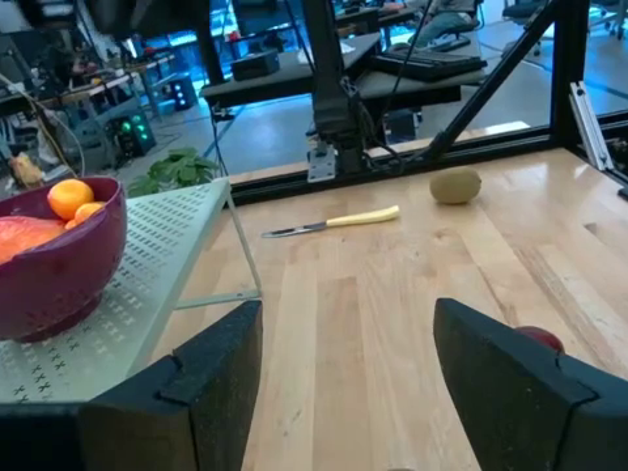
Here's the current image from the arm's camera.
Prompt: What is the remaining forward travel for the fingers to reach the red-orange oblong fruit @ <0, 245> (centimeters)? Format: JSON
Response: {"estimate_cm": 14.6}

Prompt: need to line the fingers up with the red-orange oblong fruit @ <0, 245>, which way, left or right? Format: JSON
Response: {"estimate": "left"}

